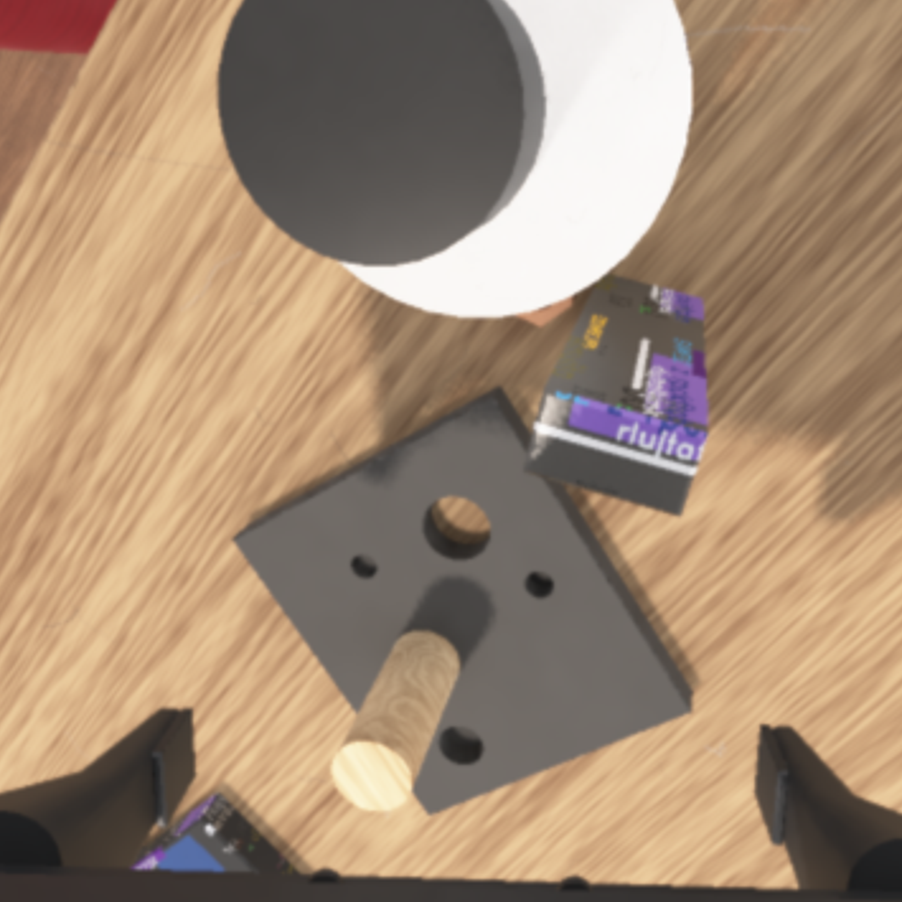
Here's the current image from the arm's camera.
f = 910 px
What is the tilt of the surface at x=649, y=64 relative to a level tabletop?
Roughly 57°
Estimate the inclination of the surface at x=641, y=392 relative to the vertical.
Roughly 0°
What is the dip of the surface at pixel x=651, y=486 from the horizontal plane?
Roughly 0°
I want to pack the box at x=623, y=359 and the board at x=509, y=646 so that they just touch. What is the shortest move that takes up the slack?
Roughly 3 centimetres
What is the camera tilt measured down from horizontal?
Roughly 63°
